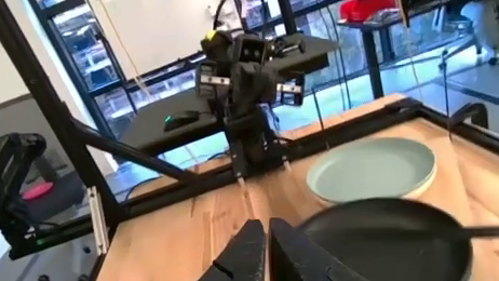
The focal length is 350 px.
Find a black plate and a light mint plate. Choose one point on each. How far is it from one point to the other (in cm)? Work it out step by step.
Black plate: at (417, 268), depth: about 35.6 cm
Light mint plate: at (377, 166), depth: about 56.5 cm
Difference across the image: about 11.6 cm
Depth difference = 56.5 - 35.6 = 20.9 cm
Distance = sqrt(difference across the image^2 + depth difference^2) = sqrt(11.6^2 + 20.9^2) = 23.9 cm
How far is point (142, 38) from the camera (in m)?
3.32
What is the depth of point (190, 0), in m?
3.18
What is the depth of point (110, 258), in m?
0.70
